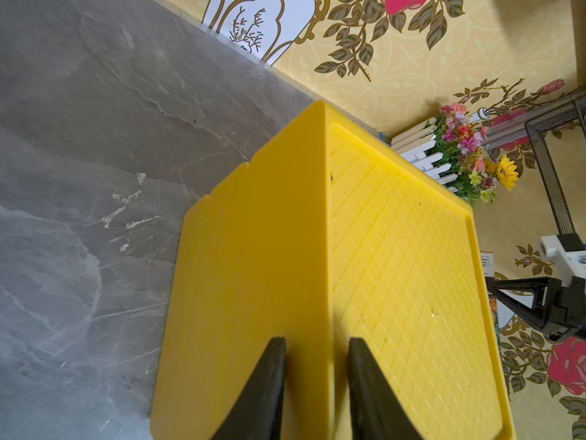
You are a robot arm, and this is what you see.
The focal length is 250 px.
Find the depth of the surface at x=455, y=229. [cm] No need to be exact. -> That's 17 cm.
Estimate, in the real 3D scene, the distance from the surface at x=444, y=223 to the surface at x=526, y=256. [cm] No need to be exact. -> Best guess: 64 cm.
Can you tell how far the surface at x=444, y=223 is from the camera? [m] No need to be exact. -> It's roughly 0.16 m from the lens.
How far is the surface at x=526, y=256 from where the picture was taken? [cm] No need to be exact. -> Around 57 cm.
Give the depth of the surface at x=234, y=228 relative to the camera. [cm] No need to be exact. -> Its depth is about 16 cm.
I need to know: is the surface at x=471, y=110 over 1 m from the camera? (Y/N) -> N.
